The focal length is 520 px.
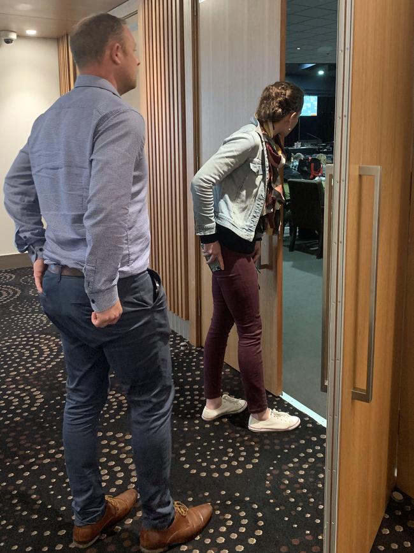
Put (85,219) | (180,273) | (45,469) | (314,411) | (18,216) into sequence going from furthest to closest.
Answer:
(180,273) → (314,411) → (45,469) → (18,216) → (85,219)

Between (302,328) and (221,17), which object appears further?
(302,328)

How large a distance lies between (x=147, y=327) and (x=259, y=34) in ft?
5.74

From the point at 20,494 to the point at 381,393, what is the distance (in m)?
1.49

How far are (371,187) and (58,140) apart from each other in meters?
0.86

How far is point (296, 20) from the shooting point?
864cm

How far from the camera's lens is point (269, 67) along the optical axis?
2.56 metres

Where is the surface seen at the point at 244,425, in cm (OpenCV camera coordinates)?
(19, 74, 261)

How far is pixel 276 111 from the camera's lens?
231 cm

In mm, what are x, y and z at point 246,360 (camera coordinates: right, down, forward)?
(184, 391, 2457)

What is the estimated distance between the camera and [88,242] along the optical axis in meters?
1.43

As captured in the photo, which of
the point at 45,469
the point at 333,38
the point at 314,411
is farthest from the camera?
the point at 333,38

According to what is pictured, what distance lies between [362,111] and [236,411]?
1896mm

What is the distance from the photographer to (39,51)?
6.12 meters

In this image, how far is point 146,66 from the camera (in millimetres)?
3932

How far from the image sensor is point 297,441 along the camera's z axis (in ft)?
8.05

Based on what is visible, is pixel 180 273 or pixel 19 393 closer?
pixel 19 393

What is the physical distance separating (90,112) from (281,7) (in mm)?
1438

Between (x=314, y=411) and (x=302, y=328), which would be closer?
(x=314, y=411)

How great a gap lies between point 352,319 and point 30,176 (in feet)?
3.73

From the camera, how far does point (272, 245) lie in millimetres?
2703

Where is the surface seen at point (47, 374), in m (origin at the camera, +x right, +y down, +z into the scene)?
(-0.99, 0.61, 3.27)

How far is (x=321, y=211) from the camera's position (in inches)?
254
